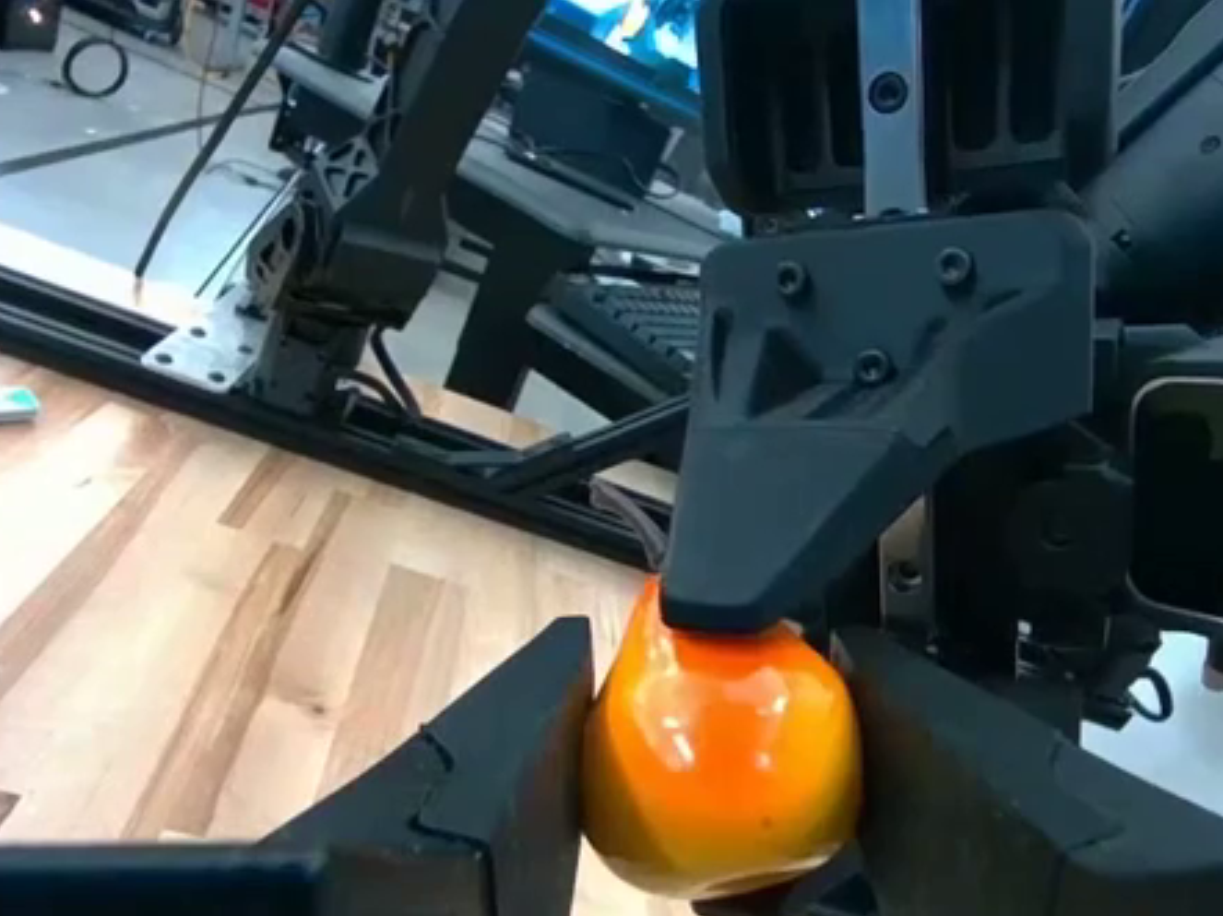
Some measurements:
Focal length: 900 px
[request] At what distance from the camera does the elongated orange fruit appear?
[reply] 83 mm
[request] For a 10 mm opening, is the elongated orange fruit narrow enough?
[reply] no
